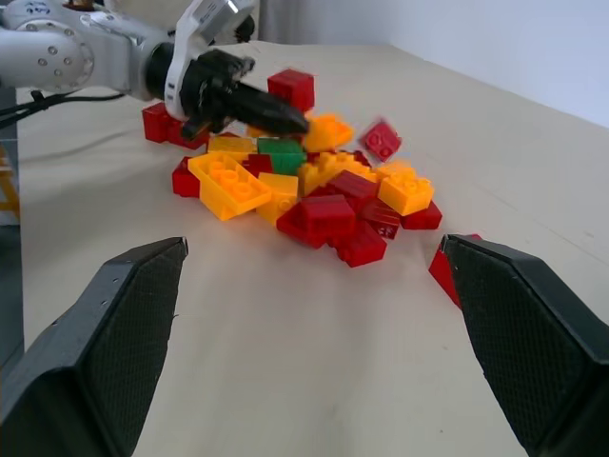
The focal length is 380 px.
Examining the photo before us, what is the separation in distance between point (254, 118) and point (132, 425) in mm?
251

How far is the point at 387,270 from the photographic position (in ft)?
0.85

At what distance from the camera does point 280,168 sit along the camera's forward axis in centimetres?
30.3

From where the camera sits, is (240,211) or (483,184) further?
(483,184)

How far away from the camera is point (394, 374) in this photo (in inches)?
7.67

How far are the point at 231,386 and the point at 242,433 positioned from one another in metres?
0.02

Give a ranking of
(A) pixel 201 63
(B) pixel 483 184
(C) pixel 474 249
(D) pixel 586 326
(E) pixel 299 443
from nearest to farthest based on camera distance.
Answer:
1. (D) pixel 586 326
2. (C) pixel 474 249
3. (E) pixel 299 443
4. (A) pixel 201 63
5. (B) pixel 483 184

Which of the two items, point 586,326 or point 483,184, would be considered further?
point 483,184

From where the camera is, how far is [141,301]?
2.87 inches

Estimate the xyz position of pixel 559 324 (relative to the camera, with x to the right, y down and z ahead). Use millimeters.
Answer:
(43, 16, 62)

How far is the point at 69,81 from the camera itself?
10.78 inches

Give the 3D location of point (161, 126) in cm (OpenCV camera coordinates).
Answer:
(-13.1, -9.5, 35.8)

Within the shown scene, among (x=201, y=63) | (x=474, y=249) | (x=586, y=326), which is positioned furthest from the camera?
(x=201, y=63)

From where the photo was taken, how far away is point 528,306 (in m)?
0.07

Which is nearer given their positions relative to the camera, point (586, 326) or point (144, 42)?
point (586, 326)

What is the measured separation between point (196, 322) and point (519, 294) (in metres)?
0.17

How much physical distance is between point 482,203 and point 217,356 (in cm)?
27.7

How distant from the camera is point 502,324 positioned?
0.08 m

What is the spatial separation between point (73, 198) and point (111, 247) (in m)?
0.07

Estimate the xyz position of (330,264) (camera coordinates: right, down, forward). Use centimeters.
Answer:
(2.2, 2.6, 25.9)

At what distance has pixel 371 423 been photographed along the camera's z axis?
17.3cm

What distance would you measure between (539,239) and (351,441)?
0.793 feet

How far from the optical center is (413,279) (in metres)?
0.26
